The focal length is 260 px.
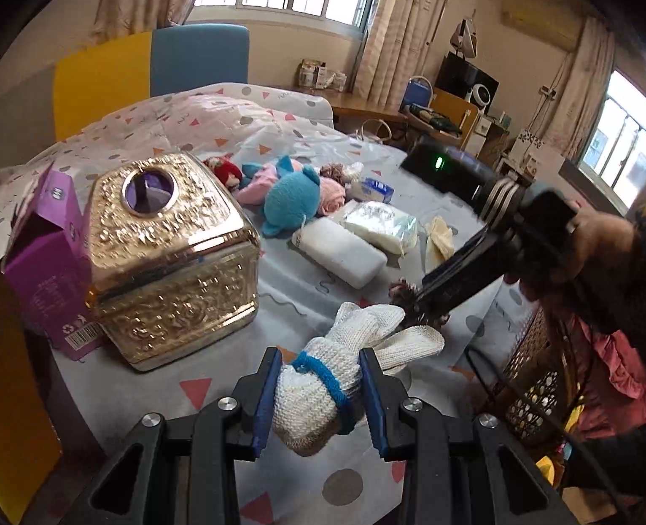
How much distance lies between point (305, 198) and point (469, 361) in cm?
25.2

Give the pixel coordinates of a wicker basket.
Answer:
(531,387)

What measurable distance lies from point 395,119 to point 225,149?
89.2cm

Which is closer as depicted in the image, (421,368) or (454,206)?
(421,368)

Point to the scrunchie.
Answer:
(402, 292)

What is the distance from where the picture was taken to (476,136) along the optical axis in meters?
1.679

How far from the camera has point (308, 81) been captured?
1149 mm

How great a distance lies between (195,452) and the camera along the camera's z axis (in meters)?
0.048

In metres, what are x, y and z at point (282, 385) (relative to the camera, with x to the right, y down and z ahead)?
(-0.017, 0.052, 0.101)

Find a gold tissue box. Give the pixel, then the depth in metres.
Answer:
[168, 252], 0.126 metres

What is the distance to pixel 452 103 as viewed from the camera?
1.610 metres

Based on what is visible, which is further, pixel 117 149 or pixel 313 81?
pixel 313 81

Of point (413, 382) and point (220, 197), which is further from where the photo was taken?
point (413, 382)

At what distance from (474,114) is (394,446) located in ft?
7.338

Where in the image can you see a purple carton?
(42,261)

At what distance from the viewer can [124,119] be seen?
1.738ft

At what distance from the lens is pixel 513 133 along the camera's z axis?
1950mm

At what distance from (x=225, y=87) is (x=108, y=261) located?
78.9cm

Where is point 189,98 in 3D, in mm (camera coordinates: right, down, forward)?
(-374, -483, 565)

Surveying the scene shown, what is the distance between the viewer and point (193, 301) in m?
0.151

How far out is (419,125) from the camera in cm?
143.1
